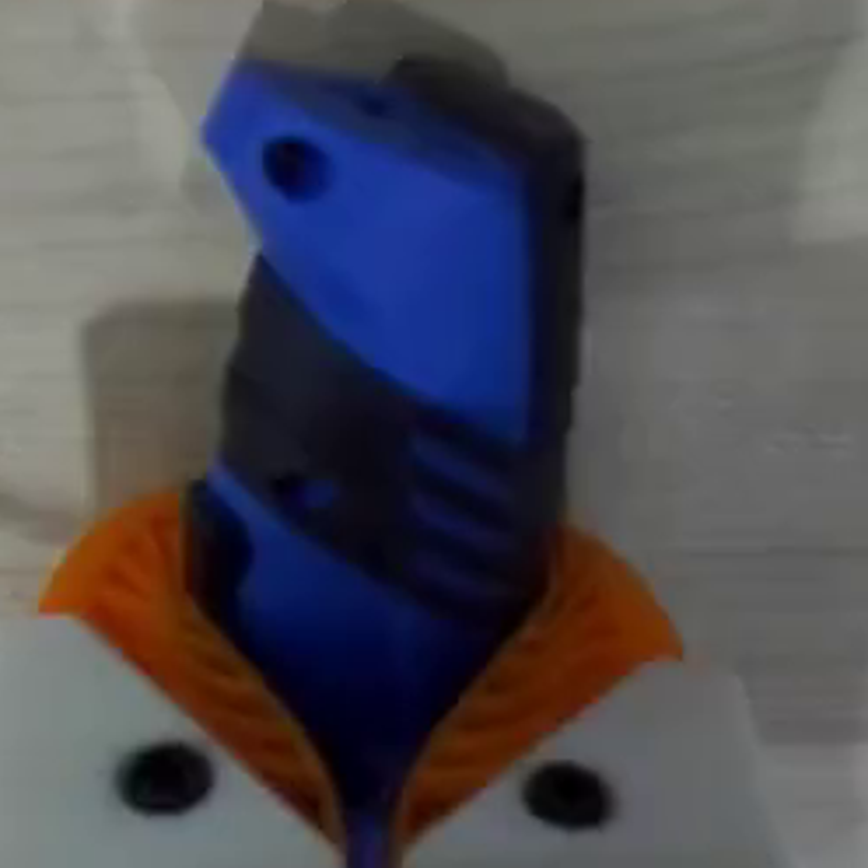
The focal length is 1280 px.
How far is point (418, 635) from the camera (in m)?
0.167
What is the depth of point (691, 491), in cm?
20.3
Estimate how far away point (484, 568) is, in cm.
16.7
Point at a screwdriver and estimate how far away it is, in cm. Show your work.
Pixel: (390, 362)
Edges: (223, 450), (566, 460)
Apparent size = √((566 − 223)² + (460 − 450)²) = 343 px
Real size ≈ 4.6 cm
Distance = focal length × real size / apparent size = 1280 × 4.6 / 343 = 17.2 cm
